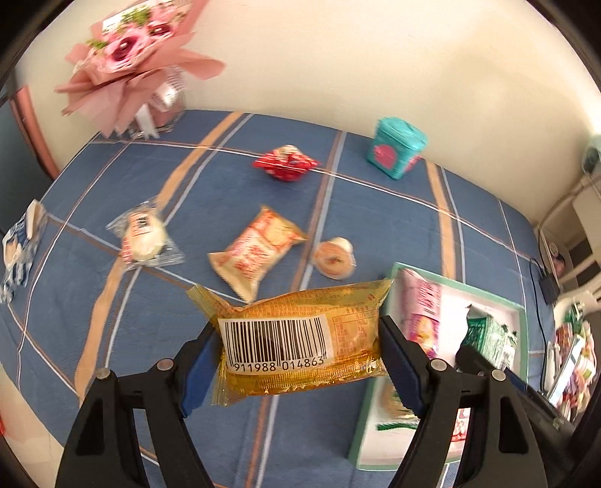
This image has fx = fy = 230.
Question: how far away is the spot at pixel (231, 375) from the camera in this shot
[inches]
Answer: Roughly 3 in

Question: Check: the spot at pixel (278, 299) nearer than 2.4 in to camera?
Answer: No

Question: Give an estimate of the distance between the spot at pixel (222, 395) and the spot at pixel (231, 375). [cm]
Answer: Roughly 2 cm

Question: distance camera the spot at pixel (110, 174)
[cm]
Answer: Roughly 30 cm

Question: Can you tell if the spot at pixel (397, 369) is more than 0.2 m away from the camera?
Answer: No

